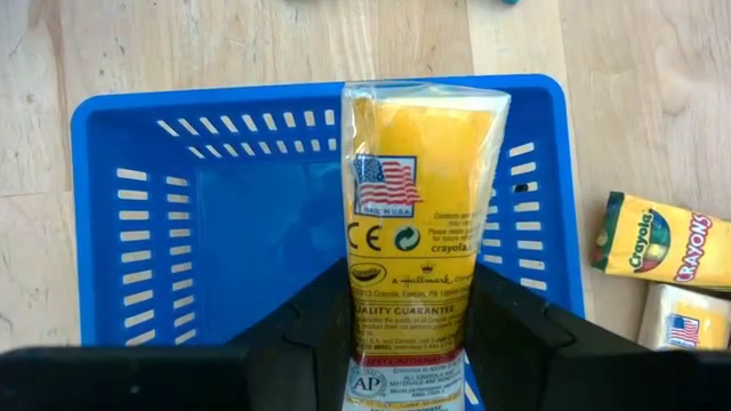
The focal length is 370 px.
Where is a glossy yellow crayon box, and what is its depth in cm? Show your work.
Pixel: (664, 243)
Endpoints: (660, 280), (674, 207)
Size in the image = √((674 − 660)² + (280 − 207)²) = 74 px
True size ≈ 3.2 cm
Distance = focal length × true size / size in the image = 370 × 3.2 / 74 = 16.0 cm
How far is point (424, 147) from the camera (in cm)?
7.5
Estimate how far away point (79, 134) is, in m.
0.11
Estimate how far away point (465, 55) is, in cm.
17.6
